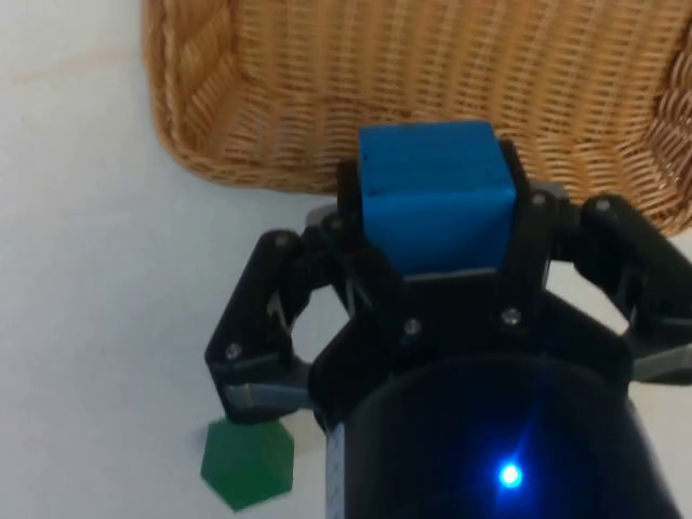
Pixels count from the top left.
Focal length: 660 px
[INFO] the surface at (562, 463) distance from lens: 10.5 cm.
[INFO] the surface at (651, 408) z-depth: 53.1 cm.
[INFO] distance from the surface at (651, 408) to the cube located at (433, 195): 43.3 cm.
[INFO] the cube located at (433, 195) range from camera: 18.1 cm.
